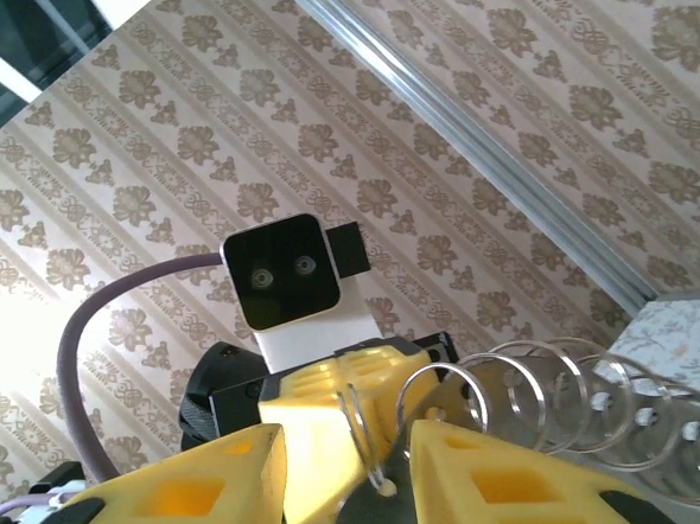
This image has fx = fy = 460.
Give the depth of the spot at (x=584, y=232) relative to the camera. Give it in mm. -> The camera is 762 millimeters from the spot at (x=584, y=232).
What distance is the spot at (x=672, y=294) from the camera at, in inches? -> The spot at (x=672, y=294) sits about 28.0 inches away.
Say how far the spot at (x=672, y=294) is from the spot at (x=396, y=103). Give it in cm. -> The distance is about 53.1 centimeters.
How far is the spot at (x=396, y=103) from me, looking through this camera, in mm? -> Estimated at 793 millimeters.
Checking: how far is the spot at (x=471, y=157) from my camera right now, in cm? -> Roughly 78.2 centimeters from the viewpoint.
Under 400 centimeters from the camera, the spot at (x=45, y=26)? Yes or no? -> Yes.
